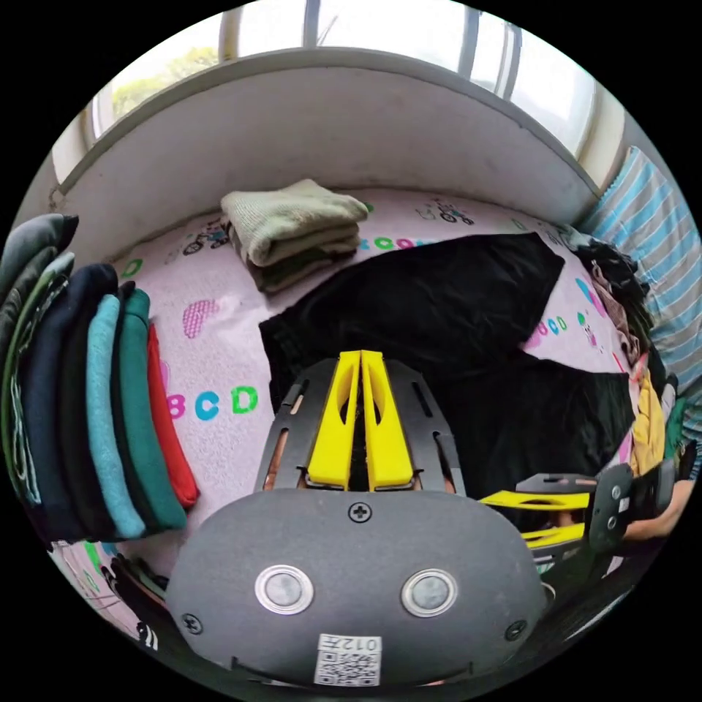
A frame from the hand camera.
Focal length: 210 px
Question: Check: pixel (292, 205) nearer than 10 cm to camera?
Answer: No

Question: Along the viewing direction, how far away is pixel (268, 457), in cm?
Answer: Estimated at 6.6 cm.

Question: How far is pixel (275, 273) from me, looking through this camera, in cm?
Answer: Approximately 29.6 cm.

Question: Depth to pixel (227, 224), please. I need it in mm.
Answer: Around 333 mm.

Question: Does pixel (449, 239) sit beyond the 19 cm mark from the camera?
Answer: Yes

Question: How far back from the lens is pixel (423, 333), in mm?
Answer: I'd estimate 292 mm.

